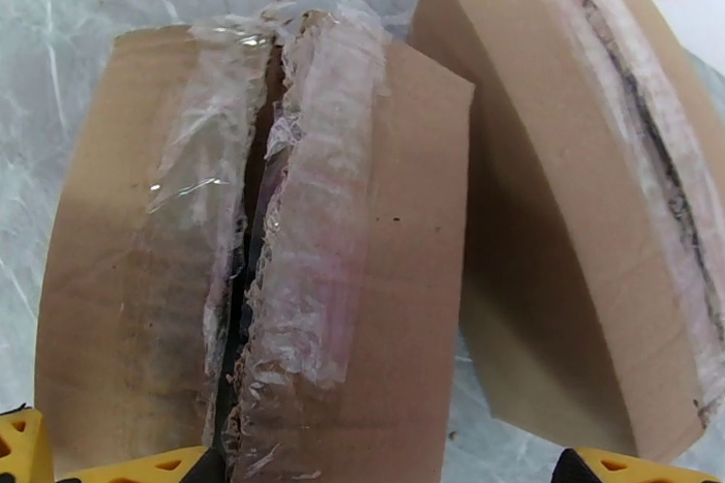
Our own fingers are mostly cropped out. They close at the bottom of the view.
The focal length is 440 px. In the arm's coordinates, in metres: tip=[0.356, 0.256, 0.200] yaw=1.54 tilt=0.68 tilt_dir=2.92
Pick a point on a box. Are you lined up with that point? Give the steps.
Box: pixel (115, 399)
Spot straight below the gripper: (381, 448)
Offset right in the picture ≈ -0.079 m
Offset up in the picture ≈ 0.011 m
Picture right, in the arm's axes = (cos(yaw), sin(yaw)) = (cos(1.54), sin(1.54)) = (0.031, 1.000)
Picture up, in the arm's axes = (-sin(yaw), cos(yaw)) = (-1.000, 0.031)
Move = offset right · picture right + offset up · picture up = -0.079 · (0.031, 1.000) + 0.011 · (-1.000, 0.031) = (-0.013, -0.079) m
Goal = tip + move = (0.356, 0.256) + (-0.013, -0.079) = (0.343, 0.177) m
Length of the move = √((-0.013)² + (-0.079)²) = 0.080 m
Lined up (within 0.02 m)? 0.080 ≥ 0.02, so no
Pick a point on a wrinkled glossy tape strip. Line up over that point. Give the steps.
Wrinkled glossy tape strip: pixel (664, 152)
Spot straight below the gripper: (381, 448)
Offset right in the picture ≈ 0.119 m
Offset up in the picture ≈ 0.102 m
Picture right, in the arm's axes = (cos(yaw), sin(yaw)) = (cos(1.54), sin(1.54)) = (0.031, 1.000)
Picture up, in the arm's axes = (-sin(yaw), cos(yaw)) = (-1.000, 0.031)
Move = offset right · picture right + offset up · picture up = 0.119 · (0.031, 1.000) + 0.102 · (-1.000, 0.031) = (-0.098, 0.122) m
Goal = tip + move = (0.356, 0.256) + (-0.098, 0.122) = (0.258, 0.378) m
Length of the move = √((-0.098)² + 0.122²) = 0.156 m
Already lined up (within 0.02 m)? 0.156 ≥ 0.02, so no
